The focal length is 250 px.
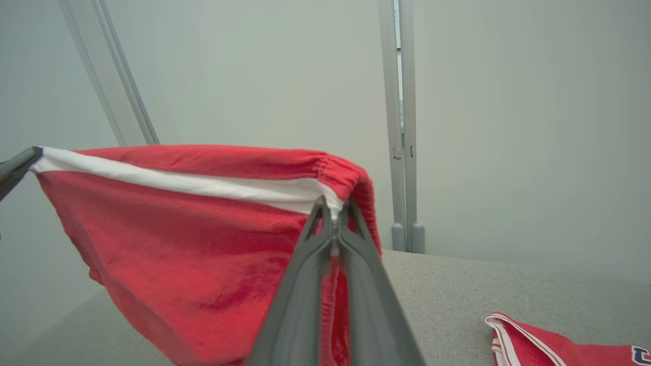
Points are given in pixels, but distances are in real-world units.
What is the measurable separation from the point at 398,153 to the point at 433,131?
108 mm

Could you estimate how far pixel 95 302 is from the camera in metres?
0.49

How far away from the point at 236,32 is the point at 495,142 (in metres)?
0.77

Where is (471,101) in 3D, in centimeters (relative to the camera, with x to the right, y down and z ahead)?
(35.2, -19.6, 59.6)

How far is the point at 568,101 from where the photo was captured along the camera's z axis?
20.70 inches

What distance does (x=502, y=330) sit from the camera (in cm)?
28.4

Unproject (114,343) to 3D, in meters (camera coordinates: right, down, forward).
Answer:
(-0.340, 0.260, 0.388)

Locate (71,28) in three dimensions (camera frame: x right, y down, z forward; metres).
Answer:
(-0.820, -0.501, 0.756)

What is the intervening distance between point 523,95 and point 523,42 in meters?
0.11

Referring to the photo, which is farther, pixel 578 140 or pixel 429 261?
pixel 578 140

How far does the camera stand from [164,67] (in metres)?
0.86

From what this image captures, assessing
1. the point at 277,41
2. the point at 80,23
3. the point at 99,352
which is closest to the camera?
the point at 99,352

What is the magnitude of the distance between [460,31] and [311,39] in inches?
14.11

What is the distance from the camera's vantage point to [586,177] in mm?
565

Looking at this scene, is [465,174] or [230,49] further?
[230,49]

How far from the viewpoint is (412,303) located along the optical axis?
1.221ft

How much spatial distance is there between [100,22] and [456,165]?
1.16 m

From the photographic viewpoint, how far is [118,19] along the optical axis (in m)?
0.83

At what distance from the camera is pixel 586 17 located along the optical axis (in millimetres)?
458

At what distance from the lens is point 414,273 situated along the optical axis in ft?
1.42

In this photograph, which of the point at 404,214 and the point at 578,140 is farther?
the point at 404,214

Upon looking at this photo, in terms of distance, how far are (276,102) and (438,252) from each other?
2.265 ft

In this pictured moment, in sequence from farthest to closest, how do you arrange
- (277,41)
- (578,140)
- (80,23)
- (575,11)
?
(80,23) > (277,41) > (578,140) > (575,11)
